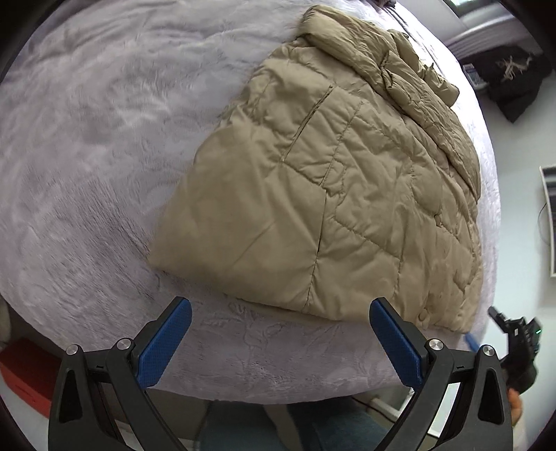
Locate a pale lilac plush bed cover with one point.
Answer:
(87, 146)

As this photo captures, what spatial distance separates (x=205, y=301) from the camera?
16.6 cm

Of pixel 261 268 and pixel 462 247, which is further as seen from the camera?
pixel 462 247

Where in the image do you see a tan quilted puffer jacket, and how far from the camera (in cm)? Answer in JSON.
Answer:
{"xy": [334, 180], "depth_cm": 16.9}

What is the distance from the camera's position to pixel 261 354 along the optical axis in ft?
0.60

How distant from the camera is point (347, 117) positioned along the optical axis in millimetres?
187

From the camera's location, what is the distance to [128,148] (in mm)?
138

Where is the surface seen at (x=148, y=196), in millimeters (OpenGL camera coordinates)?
(-103, 32, -145)

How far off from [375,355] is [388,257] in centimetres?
16.0

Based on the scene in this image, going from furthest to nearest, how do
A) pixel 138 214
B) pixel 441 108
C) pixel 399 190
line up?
pixel 441 108 → pixel 399 190 → pixel 138 214

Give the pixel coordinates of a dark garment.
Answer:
(518, 80)

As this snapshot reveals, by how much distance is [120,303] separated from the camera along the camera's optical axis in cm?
13.4

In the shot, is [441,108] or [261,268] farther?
[441,108]

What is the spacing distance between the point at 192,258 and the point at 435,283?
269 millimetres

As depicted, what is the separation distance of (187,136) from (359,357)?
12.22 inches

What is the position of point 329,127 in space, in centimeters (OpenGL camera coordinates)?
(4.7, 10.2, -17.7)

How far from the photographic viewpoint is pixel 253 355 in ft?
0.59

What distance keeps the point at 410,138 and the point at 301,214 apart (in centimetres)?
19.4

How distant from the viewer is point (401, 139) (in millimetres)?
210

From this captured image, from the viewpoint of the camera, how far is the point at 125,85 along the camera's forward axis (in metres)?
0.13
